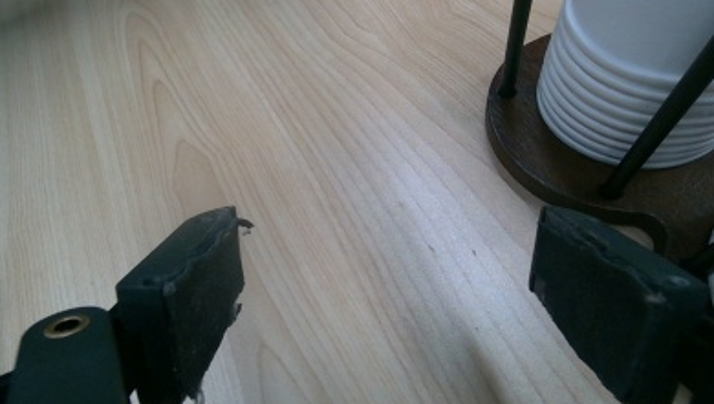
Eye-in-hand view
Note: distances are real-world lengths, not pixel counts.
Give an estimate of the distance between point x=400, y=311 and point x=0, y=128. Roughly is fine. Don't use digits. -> Twenty-eight centimetres
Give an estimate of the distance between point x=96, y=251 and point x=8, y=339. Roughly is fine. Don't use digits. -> Five centimetres
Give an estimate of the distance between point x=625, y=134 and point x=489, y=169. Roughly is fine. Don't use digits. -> Five centimetres
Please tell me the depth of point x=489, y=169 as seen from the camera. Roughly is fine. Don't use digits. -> Eighteen centimetres
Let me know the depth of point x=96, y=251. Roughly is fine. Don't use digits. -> Nineteen centimetres
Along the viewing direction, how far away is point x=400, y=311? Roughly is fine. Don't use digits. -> Sixteen centimetres
